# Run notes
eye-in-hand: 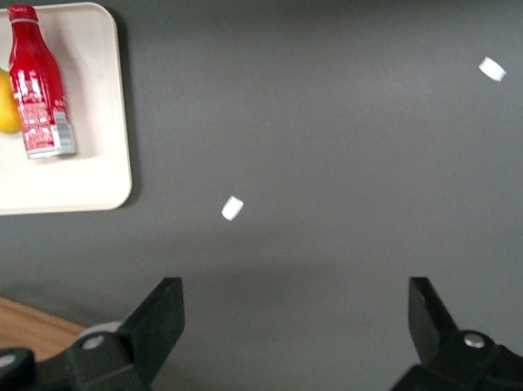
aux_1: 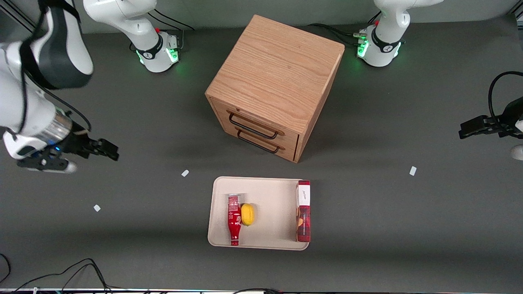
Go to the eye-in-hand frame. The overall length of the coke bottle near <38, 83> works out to 0.184m.
